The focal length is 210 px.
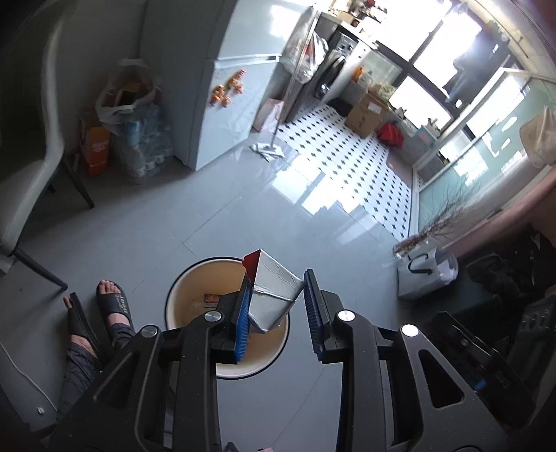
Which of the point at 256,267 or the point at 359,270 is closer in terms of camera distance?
the point at 256,267

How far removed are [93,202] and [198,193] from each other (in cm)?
51.9

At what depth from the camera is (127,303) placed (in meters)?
0.59

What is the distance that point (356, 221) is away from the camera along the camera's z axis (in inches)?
50.15

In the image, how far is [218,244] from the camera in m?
0.86

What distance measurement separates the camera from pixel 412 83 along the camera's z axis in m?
1.75

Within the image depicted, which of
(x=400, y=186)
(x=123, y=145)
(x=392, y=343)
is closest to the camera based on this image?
(x=392, y=343)

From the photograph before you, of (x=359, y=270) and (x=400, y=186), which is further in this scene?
(x=400, y=186)

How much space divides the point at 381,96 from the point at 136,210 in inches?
99.35

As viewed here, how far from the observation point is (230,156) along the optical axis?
3.702ft

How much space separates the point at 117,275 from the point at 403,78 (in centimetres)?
305.6

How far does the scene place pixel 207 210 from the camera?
0.92 metres

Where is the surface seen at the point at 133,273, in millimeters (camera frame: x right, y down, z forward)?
(-539, 190, 655)

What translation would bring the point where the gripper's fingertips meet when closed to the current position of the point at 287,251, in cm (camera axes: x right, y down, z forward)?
(4.7, 9.4, 84.8)

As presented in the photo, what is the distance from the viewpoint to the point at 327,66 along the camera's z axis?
1.15 meters

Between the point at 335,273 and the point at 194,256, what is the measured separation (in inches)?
26.10

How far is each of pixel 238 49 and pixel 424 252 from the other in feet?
4.49

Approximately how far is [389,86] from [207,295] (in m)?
2.70

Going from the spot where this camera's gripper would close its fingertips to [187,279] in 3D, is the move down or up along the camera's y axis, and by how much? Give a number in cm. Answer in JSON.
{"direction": "down", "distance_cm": 7.4}

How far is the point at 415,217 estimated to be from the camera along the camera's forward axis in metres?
1.57

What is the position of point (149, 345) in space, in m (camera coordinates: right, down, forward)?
(-0.044, 0.042, 0.055)

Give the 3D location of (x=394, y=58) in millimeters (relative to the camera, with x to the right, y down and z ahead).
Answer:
(1367, -1914, 1652)

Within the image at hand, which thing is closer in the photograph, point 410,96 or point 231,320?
point 231,320

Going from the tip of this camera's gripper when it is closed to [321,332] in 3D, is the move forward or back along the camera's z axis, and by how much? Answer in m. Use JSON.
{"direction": "back", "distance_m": 0.059}

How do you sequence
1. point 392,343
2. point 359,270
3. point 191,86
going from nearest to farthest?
point 392,343 → point 191,86 → point 359,270

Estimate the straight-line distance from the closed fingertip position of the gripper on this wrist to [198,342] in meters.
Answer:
0.07

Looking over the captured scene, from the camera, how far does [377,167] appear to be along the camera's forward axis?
1789 mm
